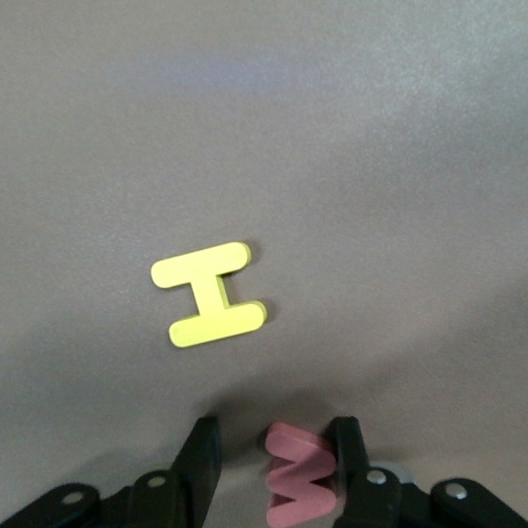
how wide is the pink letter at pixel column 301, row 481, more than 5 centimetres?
nope
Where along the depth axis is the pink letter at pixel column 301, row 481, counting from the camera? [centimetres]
about 15.0 centimetres
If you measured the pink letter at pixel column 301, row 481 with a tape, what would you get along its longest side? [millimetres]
about 33 millimetres
